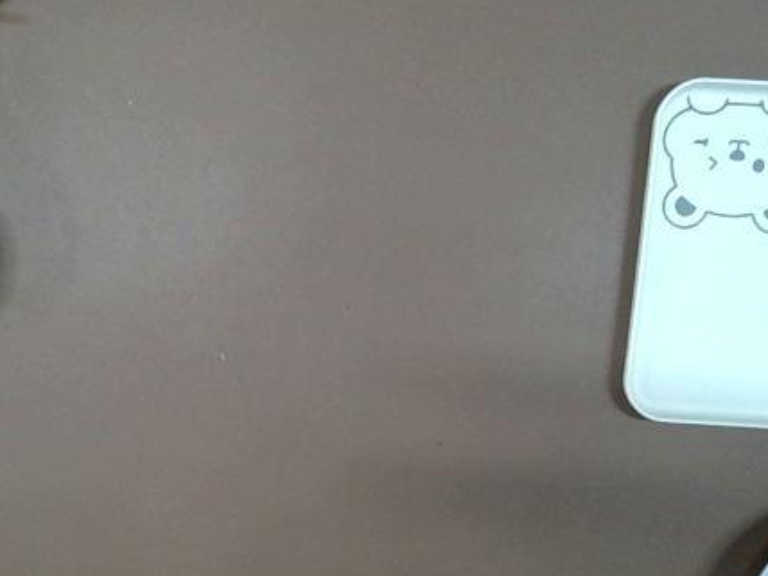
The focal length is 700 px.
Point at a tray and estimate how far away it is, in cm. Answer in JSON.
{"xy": [743, 313], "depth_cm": 55.2}
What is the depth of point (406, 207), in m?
0.56
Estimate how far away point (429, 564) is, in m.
0.59
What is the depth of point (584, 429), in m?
0.57
